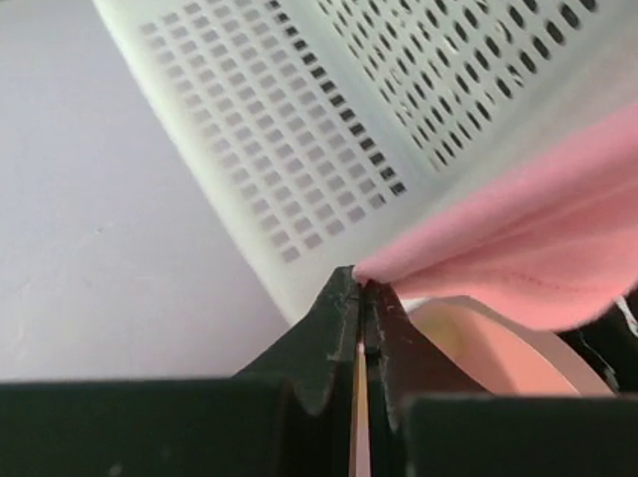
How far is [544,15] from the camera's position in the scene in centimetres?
21.1

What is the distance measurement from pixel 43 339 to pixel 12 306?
0.03 meters

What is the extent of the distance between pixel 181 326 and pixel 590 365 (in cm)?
24.0

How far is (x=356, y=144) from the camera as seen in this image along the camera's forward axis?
33.3 centimetres

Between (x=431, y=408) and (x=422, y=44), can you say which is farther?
(x=422, y=44)

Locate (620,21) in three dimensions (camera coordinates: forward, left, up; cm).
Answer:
(18.8, -10.3, 7.4)

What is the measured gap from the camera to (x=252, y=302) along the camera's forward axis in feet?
1.29

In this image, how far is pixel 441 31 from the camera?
0.860 ft

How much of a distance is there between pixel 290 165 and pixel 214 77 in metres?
0.07

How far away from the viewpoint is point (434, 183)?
318 millimetres

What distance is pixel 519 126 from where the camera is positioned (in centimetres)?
24.8

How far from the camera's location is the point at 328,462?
5.1 centimetres

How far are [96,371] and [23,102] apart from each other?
0.556ft

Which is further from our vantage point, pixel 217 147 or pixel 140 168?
pixel 140 168

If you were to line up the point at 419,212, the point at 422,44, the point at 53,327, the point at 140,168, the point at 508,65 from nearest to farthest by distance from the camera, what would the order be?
the point at 508,65, the point at 422,44, the point at 419,212, the point at 53,327, the point at 140,168

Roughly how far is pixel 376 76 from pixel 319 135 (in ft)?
0.15

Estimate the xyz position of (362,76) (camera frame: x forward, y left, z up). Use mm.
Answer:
(333, -25, 93)

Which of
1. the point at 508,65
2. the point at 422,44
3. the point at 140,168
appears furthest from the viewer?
the point at 140,168

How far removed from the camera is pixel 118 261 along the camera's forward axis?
0.38 meters

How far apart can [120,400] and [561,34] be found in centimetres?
22.5

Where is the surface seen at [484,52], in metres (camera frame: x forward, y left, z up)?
(0.245, -0.071, 0.080)

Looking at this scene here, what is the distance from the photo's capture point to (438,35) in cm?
26.4

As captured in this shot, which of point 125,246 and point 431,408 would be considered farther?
point 125,246
